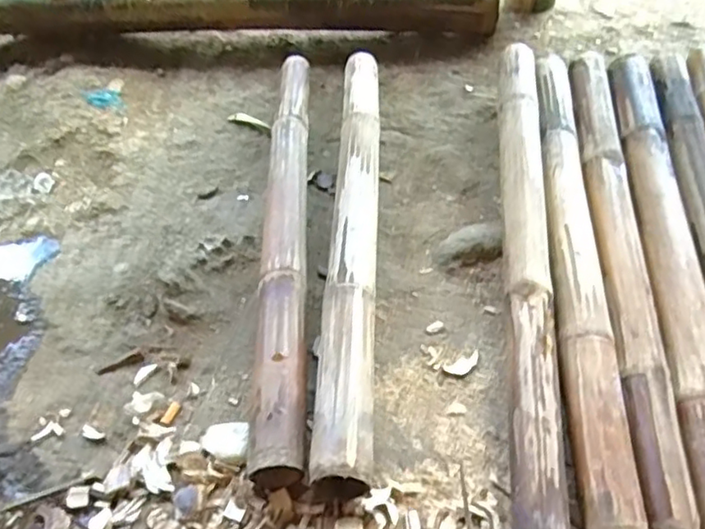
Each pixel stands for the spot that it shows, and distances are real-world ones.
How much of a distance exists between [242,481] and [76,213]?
462 millimetres

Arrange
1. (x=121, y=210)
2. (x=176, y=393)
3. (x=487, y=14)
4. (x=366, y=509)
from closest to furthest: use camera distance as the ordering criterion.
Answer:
(x=366, y=509), (x=176, y=393), (x=121, y=210), (x=487, y=14)

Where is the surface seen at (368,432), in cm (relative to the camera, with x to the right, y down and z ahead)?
(1.4, 14.9, 54.9)

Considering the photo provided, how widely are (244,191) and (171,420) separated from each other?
343 mm

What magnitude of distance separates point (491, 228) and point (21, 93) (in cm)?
76.8

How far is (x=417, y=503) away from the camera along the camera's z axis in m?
0.550

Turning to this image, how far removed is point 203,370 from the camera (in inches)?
26.13

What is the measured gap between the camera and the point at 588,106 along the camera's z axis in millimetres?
822

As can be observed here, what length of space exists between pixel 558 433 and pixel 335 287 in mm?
254

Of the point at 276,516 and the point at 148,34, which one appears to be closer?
the point at 276,516

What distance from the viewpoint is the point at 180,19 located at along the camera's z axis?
101.1 centimetres

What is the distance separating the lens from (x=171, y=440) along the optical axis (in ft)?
1.969

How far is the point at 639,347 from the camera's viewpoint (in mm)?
601

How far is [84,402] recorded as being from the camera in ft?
2.122

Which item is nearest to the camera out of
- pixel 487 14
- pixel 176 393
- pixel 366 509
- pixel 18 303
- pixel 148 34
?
pixel 366 509

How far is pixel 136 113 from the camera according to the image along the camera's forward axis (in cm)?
96.4

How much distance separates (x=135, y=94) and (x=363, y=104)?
0.392m

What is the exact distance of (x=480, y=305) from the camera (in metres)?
0.697

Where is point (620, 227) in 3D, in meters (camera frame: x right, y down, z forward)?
(0.297, -0.041, 0.691)

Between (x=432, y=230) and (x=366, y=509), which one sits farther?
(x=432, y=230)

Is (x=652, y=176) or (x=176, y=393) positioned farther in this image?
(x=652, y=176)

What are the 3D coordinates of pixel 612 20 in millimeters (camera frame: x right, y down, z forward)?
(424, -398, 1015)

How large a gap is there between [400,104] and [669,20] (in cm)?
47.0
